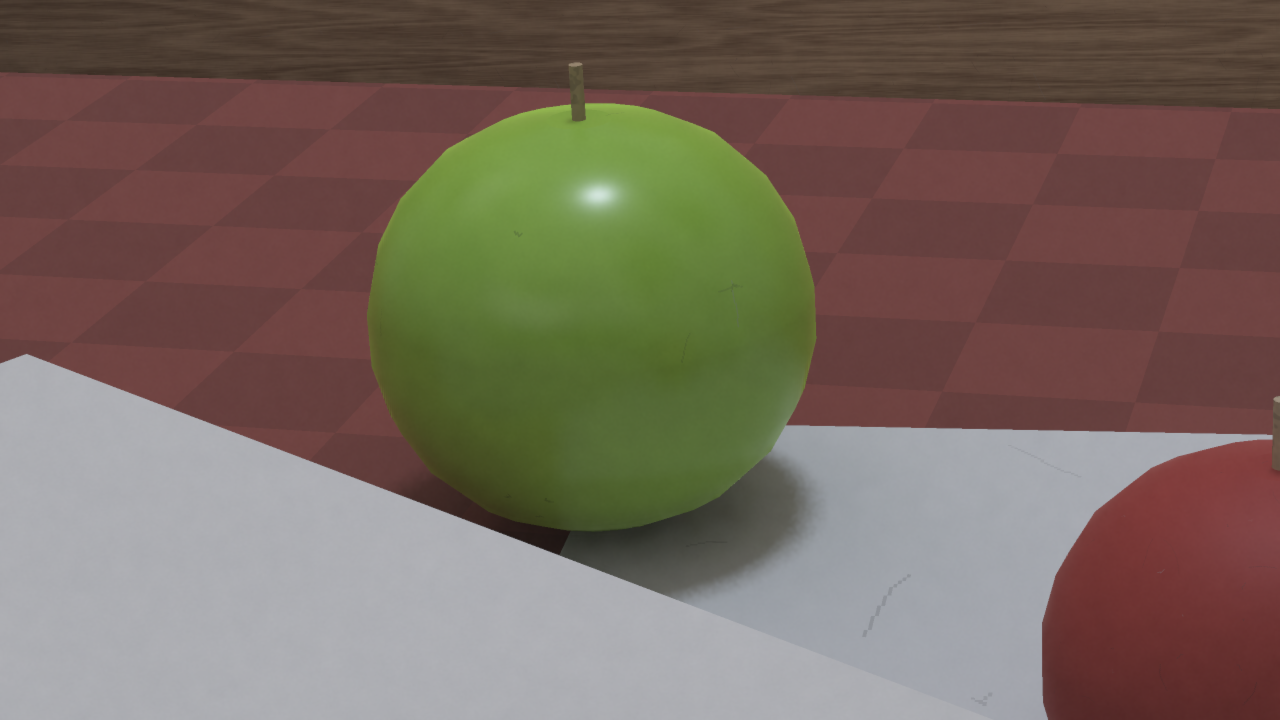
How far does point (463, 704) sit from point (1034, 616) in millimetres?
158

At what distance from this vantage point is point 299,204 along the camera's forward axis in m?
0.745

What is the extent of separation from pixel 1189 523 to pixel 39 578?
161 mm

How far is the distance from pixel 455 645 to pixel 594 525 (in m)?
0.139

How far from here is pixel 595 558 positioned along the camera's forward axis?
0.539m

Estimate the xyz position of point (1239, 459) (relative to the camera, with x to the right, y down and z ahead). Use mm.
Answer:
(84, 14, 416)

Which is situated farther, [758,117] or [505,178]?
[758,117]

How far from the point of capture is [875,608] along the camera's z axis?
0.514 m

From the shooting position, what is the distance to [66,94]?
84.8 cm

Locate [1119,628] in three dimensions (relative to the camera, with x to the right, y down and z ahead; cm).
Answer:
(6.5, 3.6, 40.3)

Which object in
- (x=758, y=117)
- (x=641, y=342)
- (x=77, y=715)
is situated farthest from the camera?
(x=758, y=117)

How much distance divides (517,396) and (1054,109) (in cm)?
31.1

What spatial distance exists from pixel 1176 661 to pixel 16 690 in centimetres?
15.3

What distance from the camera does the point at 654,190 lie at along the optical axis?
0.515 meters

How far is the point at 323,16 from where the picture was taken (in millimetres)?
3260

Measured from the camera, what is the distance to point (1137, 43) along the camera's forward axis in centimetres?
314.7

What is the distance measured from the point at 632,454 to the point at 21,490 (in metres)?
0.113

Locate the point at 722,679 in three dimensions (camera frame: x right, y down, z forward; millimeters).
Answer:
(11, 41, 381)

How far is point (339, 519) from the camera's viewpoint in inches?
17.06

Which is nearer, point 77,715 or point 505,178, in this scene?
point 77,715

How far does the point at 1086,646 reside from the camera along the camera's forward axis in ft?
1.340

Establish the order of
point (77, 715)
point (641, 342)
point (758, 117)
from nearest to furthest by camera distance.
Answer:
point (77, 715) < point (641, 342) < point (758, 117)

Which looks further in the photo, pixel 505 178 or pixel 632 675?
pixel 505 178
